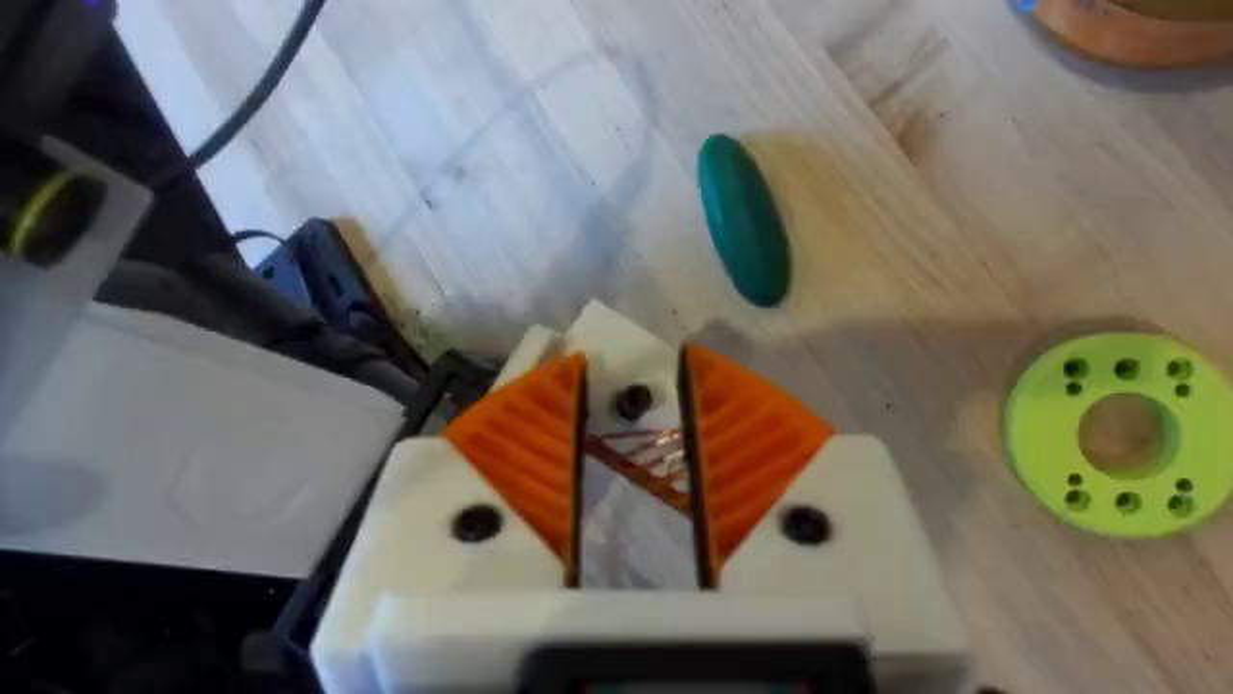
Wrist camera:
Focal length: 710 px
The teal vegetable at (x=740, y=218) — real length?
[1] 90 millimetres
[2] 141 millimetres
[1]
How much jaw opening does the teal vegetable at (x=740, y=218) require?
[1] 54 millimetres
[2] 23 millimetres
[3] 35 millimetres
[3]
